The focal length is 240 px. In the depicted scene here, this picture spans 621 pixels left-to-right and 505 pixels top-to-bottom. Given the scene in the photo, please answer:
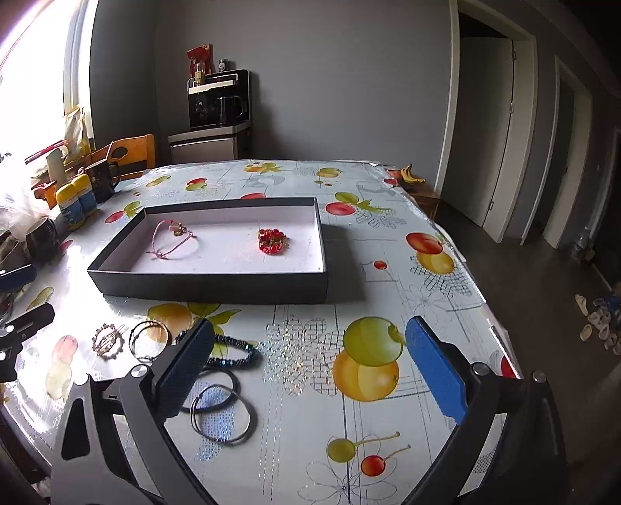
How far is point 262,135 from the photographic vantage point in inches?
53.22

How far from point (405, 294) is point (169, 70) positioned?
1.81 m

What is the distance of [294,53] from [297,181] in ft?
3.75

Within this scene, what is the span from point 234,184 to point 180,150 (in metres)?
0.83

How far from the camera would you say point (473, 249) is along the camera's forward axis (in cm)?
160.4

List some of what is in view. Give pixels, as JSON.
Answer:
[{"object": "dark beaded bracelet", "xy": [237, 352]}, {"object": "black rings", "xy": [221, 412]}]

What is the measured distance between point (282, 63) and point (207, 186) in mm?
1126

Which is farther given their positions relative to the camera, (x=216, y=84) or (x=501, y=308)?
(x=501, y=308)

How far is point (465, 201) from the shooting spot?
6.325 ft

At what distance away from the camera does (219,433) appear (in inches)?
5.01

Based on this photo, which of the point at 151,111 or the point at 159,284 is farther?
the point at 151,111

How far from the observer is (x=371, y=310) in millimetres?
228

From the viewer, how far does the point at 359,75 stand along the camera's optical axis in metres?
1.11

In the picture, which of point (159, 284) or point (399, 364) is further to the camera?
point (159, 284)

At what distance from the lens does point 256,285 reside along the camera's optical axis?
215mm

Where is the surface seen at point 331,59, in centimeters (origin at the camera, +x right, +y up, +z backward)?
(14.2, 114.9, -105.4)

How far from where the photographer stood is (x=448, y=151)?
4.357 feet

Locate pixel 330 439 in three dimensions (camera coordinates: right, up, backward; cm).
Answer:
(1.6, -12.7, -12.9)
